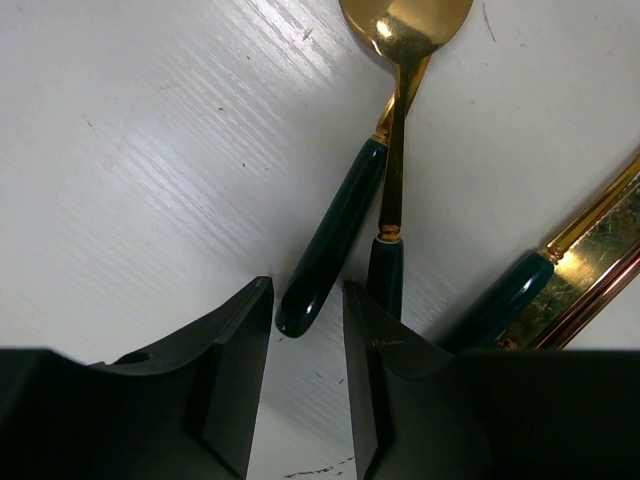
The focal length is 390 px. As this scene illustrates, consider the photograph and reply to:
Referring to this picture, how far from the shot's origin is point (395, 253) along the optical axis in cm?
14.1

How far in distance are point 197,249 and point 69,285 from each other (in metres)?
0.059

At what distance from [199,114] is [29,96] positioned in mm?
60

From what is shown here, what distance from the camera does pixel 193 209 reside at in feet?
0.480

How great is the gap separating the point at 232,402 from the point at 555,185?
0.411ft

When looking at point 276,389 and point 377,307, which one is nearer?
point 377,307

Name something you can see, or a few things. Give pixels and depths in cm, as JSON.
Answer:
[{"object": "dark green cutlery handle", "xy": [335, 235], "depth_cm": 13.9}]

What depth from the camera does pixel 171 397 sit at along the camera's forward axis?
0.180ft

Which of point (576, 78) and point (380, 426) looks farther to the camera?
point (576, 78)

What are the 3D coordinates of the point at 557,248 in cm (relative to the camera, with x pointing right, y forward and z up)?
(8.6, 14.1, -0.2)

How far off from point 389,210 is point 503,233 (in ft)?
0.142

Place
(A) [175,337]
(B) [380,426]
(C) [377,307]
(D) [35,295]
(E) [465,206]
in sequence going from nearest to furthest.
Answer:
(B) [380,426] < (A) [175,337] < (C) [377,307] < (E) [465,206] < (D) [35,295]

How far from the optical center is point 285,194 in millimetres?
142

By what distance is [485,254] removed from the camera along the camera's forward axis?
5.73 inches

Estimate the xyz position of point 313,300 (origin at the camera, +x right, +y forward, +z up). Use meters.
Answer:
(-0.002, 0.147, -0.021)

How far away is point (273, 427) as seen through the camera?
0.590ft

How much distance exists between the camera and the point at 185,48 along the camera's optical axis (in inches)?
5.02

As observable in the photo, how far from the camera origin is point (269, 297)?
14.5cm
